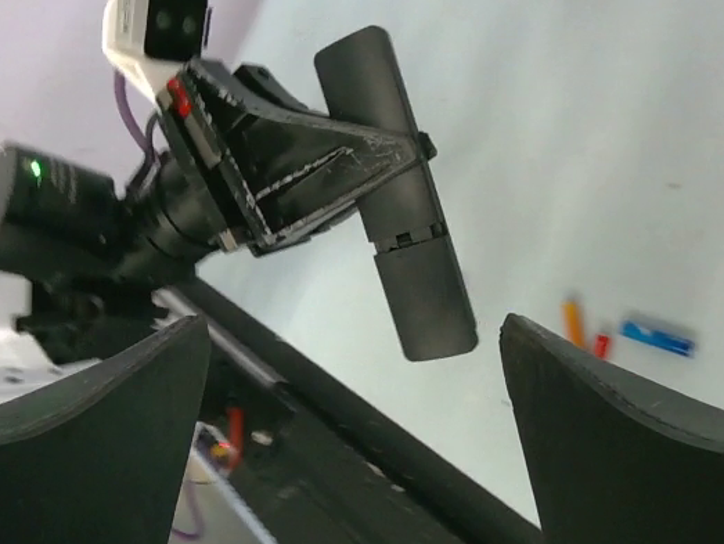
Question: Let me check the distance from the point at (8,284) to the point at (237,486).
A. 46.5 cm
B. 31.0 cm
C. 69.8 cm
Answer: B

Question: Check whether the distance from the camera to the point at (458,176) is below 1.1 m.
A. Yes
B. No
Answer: A

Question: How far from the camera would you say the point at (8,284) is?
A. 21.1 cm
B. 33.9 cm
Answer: B

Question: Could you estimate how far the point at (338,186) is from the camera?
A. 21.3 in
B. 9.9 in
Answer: B

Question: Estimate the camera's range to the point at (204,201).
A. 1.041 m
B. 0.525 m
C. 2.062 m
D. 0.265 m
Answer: D

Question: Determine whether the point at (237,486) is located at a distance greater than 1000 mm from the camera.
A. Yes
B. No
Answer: B

